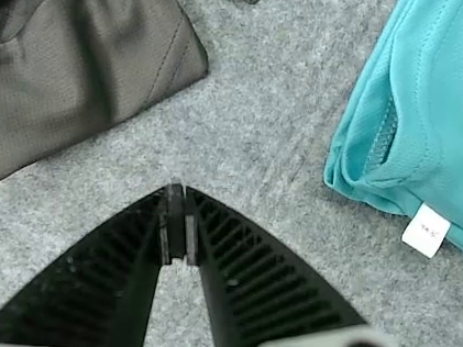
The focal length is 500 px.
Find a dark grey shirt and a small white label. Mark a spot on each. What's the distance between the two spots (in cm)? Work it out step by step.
Dark grey shirt: pixel (52, 46), depth ≈ 18.0 cm
Small white label: pixel (425, 232), depth ≈ 19.0 cm
Gap in the image plane ≈ 15.4 cm
Depth gap = 19.0 - 18.0 = 1.0 cm
Total distance = √(gap in the image plane² + depth gap²) = √(15.4² + 1.0²) = 15.4 cm
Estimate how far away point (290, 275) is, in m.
0.10
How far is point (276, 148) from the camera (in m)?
0.20
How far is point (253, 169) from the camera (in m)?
0.21
